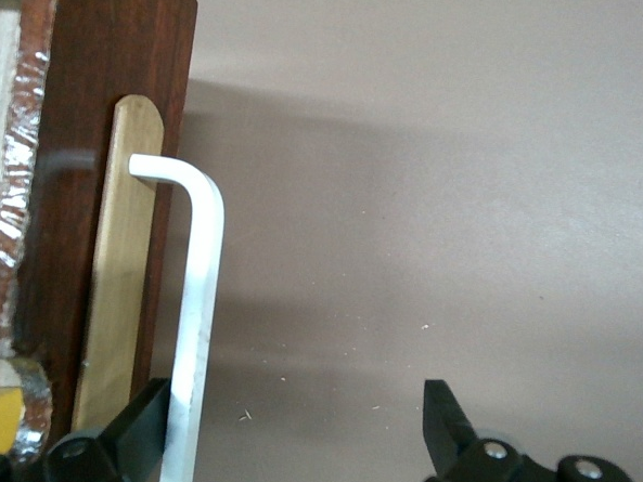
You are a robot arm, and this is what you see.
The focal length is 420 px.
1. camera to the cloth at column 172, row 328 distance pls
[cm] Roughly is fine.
Not in frame
2. Is it more than 10 centimetres from the camera to the pale wood strip at column 123, row 260? Write 1 for yes and 0 for no.
1
3. How far apart, point to point, are point column 395, row 172 and point column 489, row 141, in cm? Roughly is fine.
7
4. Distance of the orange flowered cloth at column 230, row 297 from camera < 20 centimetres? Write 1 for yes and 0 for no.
Orange flowered cloth not visible
